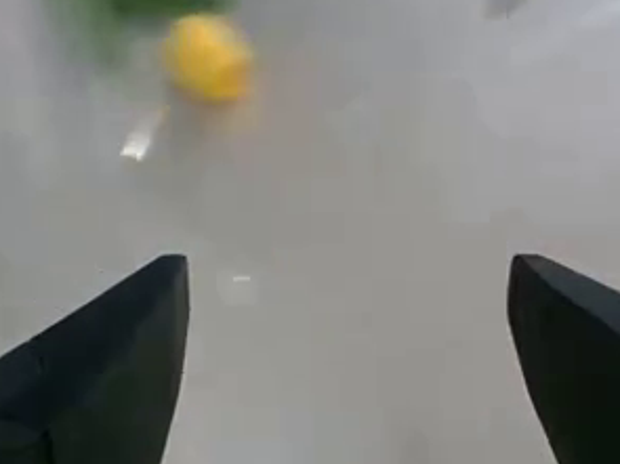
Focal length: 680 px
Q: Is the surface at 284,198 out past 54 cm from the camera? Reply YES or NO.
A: NO
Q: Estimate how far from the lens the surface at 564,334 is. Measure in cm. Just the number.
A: 9.3
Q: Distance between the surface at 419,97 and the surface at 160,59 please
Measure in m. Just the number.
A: 0.147
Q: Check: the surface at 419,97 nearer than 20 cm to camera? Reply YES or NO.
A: NO
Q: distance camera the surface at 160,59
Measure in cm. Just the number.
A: 37.8
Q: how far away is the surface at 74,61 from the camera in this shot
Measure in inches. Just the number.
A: 15.2
